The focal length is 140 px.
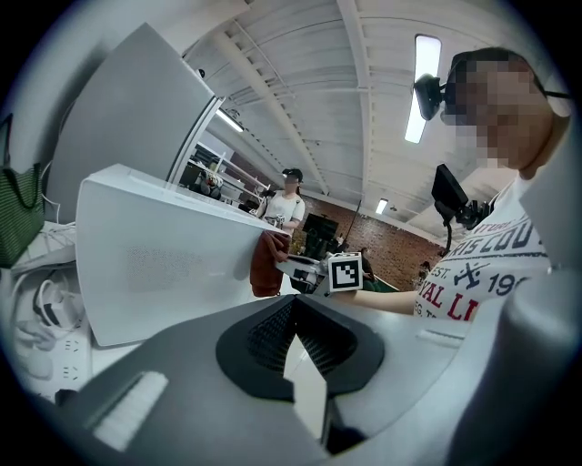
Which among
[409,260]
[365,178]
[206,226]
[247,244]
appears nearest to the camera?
[206,226]

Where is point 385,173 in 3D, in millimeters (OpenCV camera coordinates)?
(2094, -1287, 2607)

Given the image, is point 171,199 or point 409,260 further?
point 409,260

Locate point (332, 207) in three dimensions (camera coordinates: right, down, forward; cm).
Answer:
(139.5, -78.0, 457.4)

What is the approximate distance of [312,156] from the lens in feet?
11.09

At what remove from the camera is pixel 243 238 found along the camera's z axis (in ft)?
0.88

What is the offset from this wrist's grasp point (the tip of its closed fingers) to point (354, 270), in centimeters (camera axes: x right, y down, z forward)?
(11.2, 2.4, 13.5)

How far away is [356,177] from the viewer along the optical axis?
3458 millimetres

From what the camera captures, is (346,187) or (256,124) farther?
(346,187)

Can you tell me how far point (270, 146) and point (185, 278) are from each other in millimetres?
4377

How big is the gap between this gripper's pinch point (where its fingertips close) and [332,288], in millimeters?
163

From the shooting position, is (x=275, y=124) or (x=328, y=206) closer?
(x=275, y=124)

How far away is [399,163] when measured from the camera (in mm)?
2062

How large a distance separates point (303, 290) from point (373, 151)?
114.24 inches

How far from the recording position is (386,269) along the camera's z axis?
12.472ft

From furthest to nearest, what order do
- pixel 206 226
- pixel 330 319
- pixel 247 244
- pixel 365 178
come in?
pixel 365 178 → pixel 247 244 → pixel 206 226 → pixel 330 319

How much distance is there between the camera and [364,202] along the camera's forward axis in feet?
13.86

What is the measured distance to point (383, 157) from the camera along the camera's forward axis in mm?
2159

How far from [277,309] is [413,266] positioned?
211.11 inches

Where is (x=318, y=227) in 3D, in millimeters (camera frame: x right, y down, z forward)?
(847, -84, 4249)

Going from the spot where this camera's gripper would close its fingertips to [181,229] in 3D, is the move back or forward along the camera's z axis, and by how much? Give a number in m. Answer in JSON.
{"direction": "forward", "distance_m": 0.047}

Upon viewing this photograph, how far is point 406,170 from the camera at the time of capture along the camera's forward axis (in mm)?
2126

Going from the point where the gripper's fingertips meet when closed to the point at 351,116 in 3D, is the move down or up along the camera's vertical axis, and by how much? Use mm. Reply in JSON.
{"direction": "up", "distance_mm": 1812}

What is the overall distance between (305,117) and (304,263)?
110.52 inches

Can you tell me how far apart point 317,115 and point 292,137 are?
2.760 feet

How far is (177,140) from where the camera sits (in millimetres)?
444

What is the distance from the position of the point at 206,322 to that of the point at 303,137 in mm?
3461
